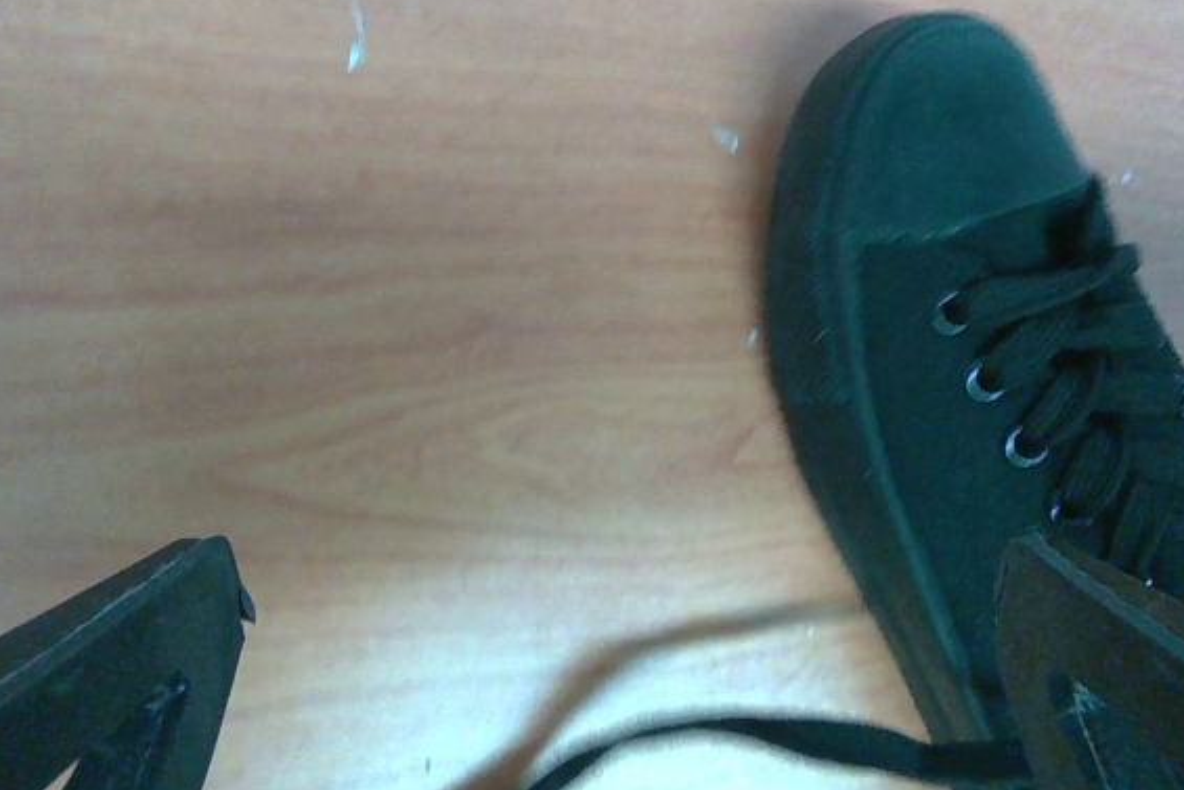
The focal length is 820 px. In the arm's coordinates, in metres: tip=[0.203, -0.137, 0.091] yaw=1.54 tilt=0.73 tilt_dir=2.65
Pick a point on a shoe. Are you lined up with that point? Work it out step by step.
Shoe: at (985, 386)
Going straight down, the gripper lands at: (475, 538)
Offset right in the image ≈ 0.109 m
Offset up in the image ≈ 0.031 m
Image right, in the arm's axes = (cos(yaw), sin(yaw)) = (cos(1.54), sin(1.54)) = (0.031, 1.000)
Image up, in the arm's axes = (-sin(yaw), cos(yaw)) = (-1.000, 0.031)
Move = offset right × image right + offset up × image up = 0.109 × (0.031, 1.000) + 0.031 × (-1.000, 0.031) = (-0.028, 0.110) m
Goal = tip + move = (0.203, -0.137) + (-0.028, 0.110) = (0.175, -0.027) m
Distance to move = √((-0.028)² + 0.110²) = 0.114 m
Lined up (within 0.02 m)? 0.114 ≥ 0.02, so no
